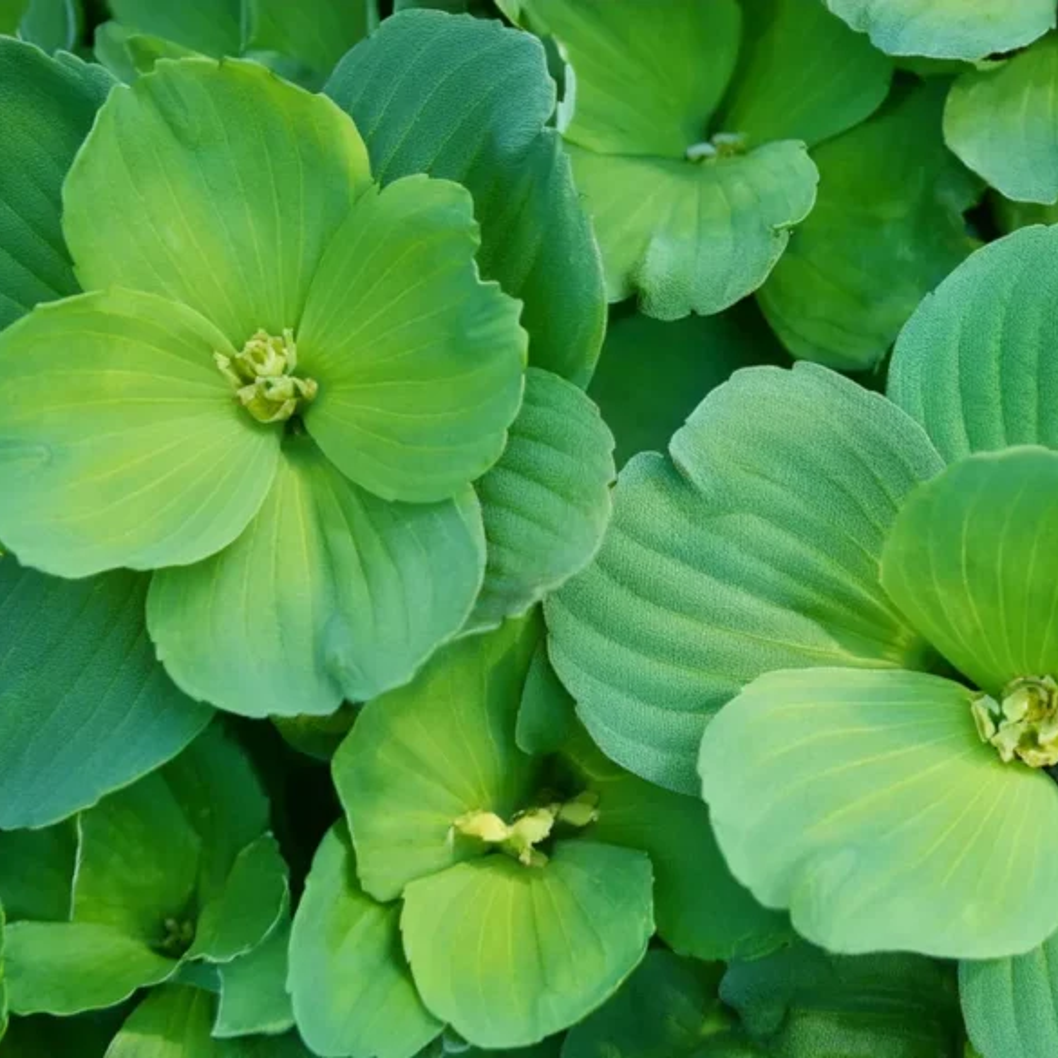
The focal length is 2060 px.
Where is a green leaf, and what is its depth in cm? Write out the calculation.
Location: (740, 561)
Opposite edges: (592, 733), (881, 398)
Span in the image = √((881 - 592)² + (733 - 398)²) = 442 px
Real span ≈ 7.0 cm
Distance from the camera = focal length × real span / span in the image = 2060 × 7.0 / 442 = 32.6 cm
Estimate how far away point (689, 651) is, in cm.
32.2
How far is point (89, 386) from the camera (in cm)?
31.2
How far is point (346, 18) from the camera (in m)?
0.389
